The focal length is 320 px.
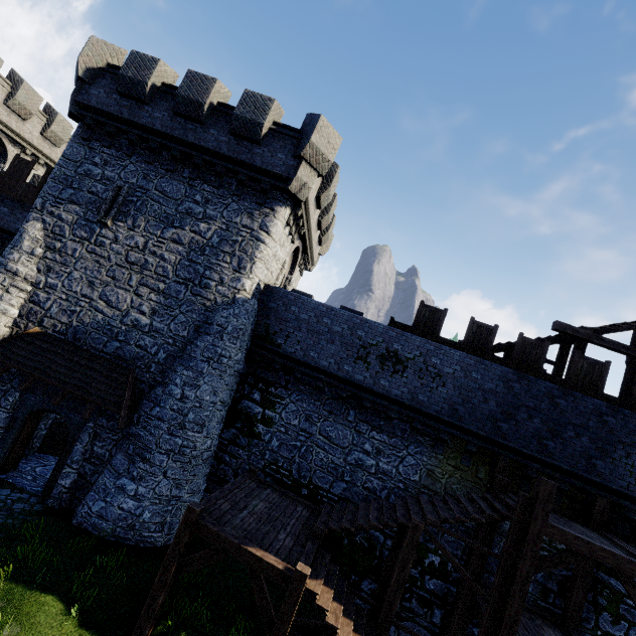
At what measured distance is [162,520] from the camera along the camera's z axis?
1085cm

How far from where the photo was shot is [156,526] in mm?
10691

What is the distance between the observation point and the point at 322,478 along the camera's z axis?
12580 millimetres

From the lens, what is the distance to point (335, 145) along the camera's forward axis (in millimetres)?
13105

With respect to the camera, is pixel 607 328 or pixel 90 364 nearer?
pixel 90 364

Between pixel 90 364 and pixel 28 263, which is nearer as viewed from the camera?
pixel 90 364

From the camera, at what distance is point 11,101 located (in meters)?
18.9

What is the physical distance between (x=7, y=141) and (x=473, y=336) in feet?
96.1

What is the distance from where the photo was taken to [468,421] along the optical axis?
38.2ft

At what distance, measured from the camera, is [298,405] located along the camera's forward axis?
13.3 meters

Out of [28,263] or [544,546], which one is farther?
[28,263]

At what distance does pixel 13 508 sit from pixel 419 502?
43.1 ft

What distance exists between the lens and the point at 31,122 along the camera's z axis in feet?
67.9

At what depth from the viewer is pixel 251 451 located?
13289 mm

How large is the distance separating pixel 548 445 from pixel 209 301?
13.2 meters

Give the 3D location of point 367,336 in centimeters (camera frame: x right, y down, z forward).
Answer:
(199, 75, 1291)

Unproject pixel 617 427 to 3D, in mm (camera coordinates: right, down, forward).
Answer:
(10022, 3658, 10793)

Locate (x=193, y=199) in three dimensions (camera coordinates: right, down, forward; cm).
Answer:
(-508, -483, 1314)

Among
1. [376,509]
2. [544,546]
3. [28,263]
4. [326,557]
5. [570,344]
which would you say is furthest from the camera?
[570,344]

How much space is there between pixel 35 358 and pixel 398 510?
1336 cm

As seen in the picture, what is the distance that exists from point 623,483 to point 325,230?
17.2 m

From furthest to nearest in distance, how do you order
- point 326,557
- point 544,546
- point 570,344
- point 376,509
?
1. point 570,344
2. point 544,546
3. point 376,509
4. point 326,557

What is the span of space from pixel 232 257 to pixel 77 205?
22.5 ft
